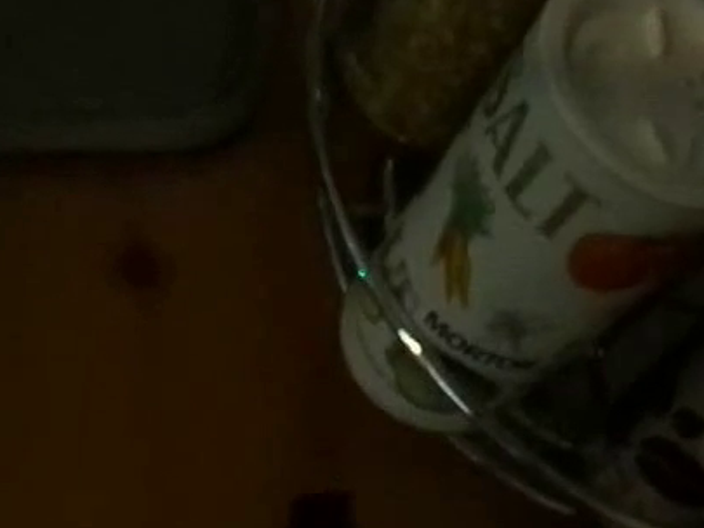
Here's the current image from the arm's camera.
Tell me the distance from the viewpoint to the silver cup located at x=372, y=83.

I'd need a view that shows the silver cup, and this one doesn't.

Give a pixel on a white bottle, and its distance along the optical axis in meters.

x=543, y=197, 0.188 metres

